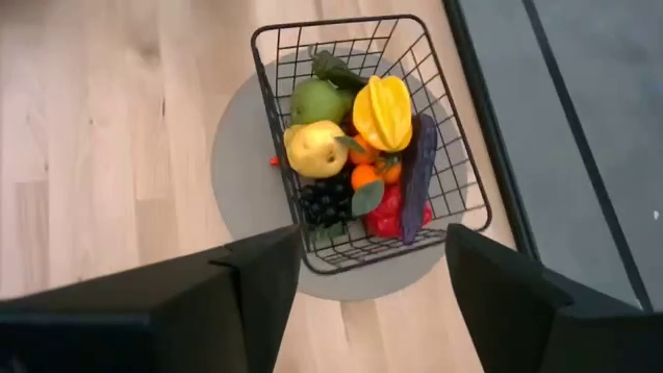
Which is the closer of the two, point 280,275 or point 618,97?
point 280,275

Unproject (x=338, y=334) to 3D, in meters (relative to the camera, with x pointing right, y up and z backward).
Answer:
(0.009, -0.192, -0.436)

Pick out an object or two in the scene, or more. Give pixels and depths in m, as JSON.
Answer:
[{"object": "yellow starfruit", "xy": [381, 112], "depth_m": 0.387}, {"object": "green apple", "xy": [316, 100], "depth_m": 0.425}, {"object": "pale yellow pear", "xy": [314, 148], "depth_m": 0.386}, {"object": "purple eggplant", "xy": [418, 177], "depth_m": 0.406}, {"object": "red pepper", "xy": [386, 216], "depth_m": 0.421}]

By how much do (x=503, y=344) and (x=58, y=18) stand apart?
0.627 m

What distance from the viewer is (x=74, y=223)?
1.340 feet

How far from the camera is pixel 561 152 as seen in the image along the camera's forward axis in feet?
5.519

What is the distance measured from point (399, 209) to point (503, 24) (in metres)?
1.858

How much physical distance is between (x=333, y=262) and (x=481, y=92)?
1.214 feet

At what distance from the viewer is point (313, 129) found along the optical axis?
391 millimetres

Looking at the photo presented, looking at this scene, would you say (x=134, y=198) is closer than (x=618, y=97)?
Yes

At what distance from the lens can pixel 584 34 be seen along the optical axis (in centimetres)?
191.1

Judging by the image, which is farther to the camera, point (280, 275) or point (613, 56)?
point (613, 56)

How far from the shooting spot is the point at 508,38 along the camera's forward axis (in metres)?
1.788

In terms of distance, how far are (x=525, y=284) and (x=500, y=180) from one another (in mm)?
533

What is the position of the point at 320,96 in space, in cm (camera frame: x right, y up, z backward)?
(-1.4, 11.3, -42.6)

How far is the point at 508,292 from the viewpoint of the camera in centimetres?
6.9

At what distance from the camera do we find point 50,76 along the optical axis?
443 millimetres

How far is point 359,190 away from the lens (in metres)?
0.399
